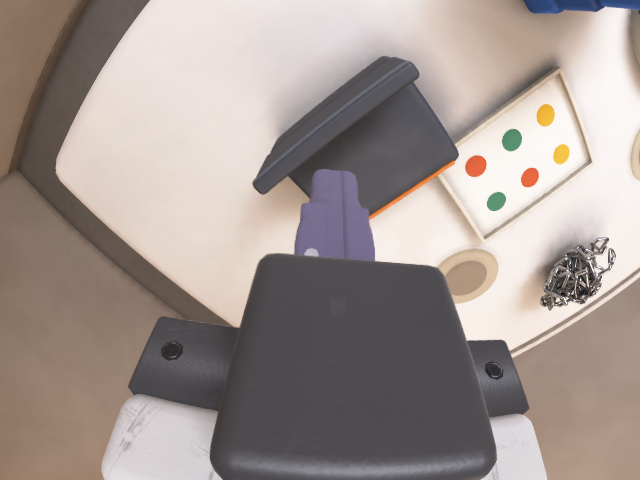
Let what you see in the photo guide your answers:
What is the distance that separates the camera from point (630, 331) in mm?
1159

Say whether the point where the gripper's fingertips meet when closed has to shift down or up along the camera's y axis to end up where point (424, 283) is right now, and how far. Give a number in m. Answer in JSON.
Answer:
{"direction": "down", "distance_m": 0.036}

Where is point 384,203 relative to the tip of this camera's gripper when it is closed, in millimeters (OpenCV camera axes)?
(58, -8, 153)

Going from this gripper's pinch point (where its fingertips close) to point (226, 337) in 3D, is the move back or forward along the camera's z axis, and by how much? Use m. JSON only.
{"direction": "back", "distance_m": 0.104}

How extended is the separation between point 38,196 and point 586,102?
1.98 m

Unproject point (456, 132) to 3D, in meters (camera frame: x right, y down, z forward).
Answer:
(0.151, -0.119, 0.321)

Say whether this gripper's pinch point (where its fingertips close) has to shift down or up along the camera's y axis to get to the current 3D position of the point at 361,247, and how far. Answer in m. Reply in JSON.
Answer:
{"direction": "down", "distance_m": 0.031}

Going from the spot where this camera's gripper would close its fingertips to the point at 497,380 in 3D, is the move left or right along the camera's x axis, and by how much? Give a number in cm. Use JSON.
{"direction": "right", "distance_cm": 3.0}

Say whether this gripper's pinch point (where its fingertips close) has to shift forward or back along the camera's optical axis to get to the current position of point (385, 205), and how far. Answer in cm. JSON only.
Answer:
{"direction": "forward", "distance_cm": 15.2}

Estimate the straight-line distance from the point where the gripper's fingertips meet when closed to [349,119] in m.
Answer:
0.07

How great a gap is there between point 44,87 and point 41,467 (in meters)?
1.50

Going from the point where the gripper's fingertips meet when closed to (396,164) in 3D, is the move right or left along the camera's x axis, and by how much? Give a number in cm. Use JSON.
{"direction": "right", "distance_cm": 6.5}

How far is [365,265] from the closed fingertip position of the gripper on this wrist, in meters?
0.12

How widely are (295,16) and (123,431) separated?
0.33 m

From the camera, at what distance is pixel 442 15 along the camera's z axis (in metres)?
0.25

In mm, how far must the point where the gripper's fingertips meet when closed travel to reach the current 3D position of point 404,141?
147

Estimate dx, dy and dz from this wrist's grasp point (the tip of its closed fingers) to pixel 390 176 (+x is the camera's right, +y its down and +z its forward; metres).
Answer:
(0.061, -0.032, 0.135)

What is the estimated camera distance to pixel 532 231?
39.0 cm

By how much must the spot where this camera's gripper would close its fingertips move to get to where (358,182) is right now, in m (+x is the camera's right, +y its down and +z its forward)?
(0.030, -0.027, 0.141)

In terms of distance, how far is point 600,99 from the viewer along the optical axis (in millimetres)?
269
